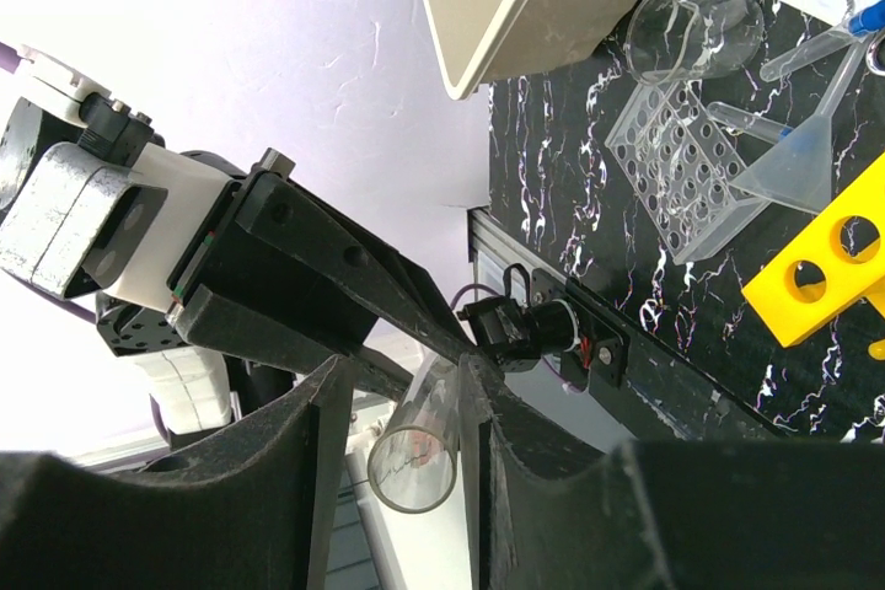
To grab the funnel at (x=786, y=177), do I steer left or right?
right
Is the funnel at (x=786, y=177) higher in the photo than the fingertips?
yes
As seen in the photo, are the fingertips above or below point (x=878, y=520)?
above
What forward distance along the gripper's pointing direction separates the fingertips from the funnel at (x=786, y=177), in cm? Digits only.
17.9
